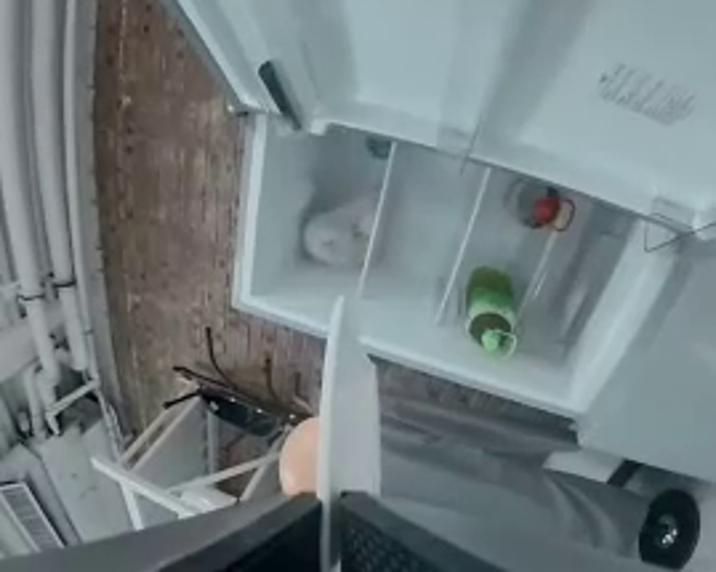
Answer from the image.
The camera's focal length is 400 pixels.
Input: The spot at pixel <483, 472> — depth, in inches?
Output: 39.5in
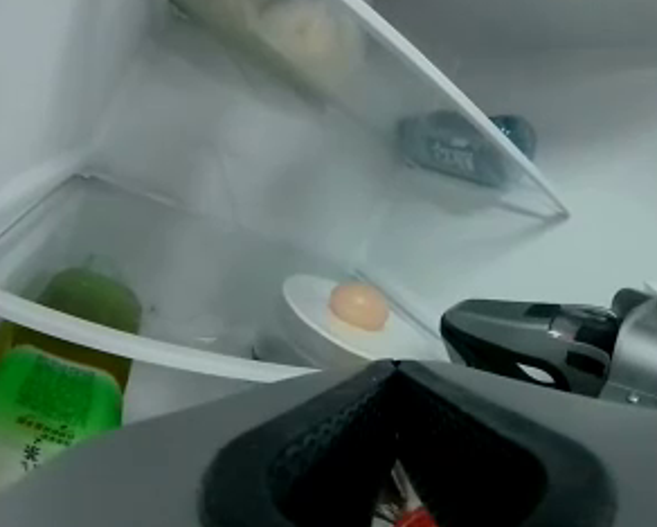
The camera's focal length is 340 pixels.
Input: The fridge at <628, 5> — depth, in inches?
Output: 7.2in
